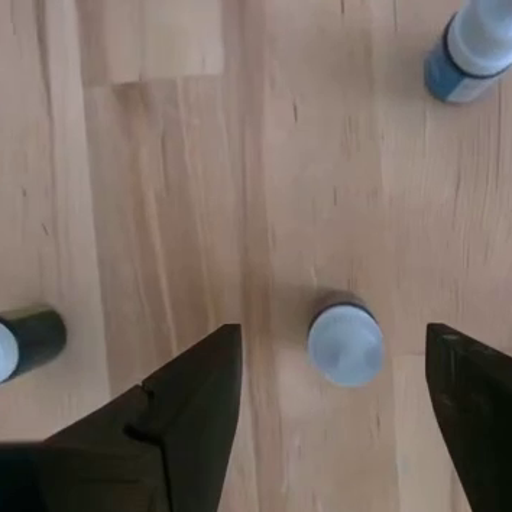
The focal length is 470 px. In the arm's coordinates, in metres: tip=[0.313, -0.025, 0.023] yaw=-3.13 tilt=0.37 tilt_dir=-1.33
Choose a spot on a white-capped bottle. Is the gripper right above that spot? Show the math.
White-capped bottle: at (491, 31)
Where the gripper would land: (338, 341)
Offset right in the image ≈ 0.032 m
Offset up in the image ≈ 0.068 m
Image right, in the arm's axes = (cos(yaw), sin(yaw)) = (cos(-3.13), sin(-3.13)) = (-1.000, -0.012)
Image up, in the arm's axes = (-sin(yaw), cos(yaw)) = (0.012, -1.000)
Move = offset right × image right + offset up × image up = 0.032 × (-1.000, -0.012) + 0.068 × (0.012, -1.000) = (-0.031, -0.068) m
Goal = tip + move = (0.313, -0.025) + (-0.031, -0.068) = (0.282, -0.093) m
Length of the move = √((-0.031)² + (-0.068)²) = 0.075 m
Lined up (within 0.02 m)? 0.075 ≥ 0.02, so no
